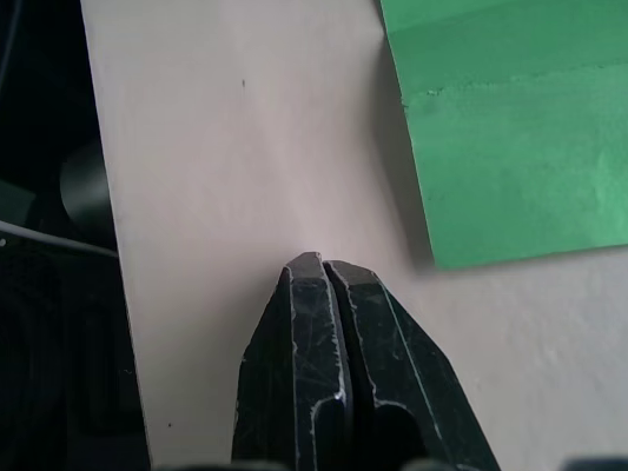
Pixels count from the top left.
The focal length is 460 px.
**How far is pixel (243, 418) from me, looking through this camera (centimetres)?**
6.2 cm.

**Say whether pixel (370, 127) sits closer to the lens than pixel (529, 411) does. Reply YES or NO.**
NO.

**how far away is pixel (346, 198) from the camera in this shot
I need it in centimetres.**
11.6 cm.

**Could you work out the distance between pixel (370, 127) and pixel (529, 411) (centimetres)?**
7.5 cm.

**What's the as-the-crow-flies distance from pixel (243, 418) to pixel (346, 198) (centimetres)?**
6.5 cm.

